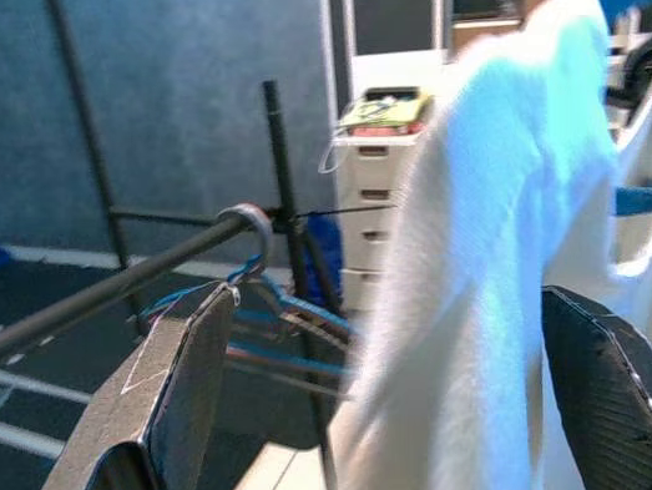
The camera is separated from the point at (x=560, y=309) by 9 cm.
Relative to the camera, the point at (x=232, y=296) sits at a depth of 10 cm.
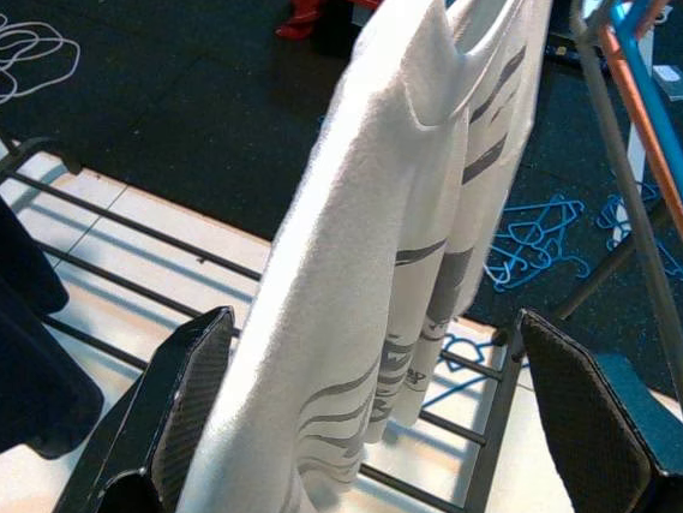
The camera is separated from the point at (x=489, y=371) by 84 cm.
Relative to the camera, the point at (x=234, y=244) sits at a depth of 95 cm.
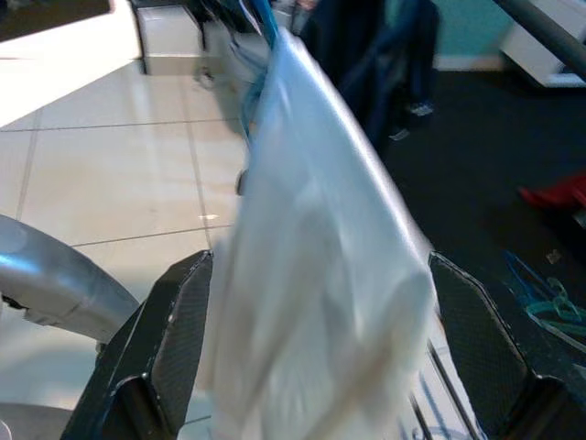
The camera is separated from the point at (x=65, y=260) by 49 cm.
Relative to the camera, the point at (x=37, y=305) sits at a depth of 47 cm.
